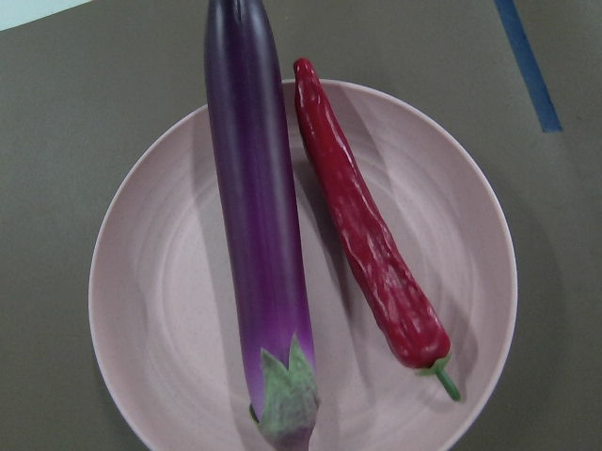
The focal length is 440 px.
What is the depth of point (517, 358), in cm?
22.6
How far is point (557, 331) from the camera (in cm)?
22.5
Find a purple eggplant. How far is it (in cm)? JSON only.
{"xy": [259, 235], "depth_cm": 21.6}
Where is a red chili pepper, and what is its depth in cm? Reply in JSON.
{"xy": [368, 243], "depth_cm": 22.0}
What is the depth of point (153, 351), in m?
0.26
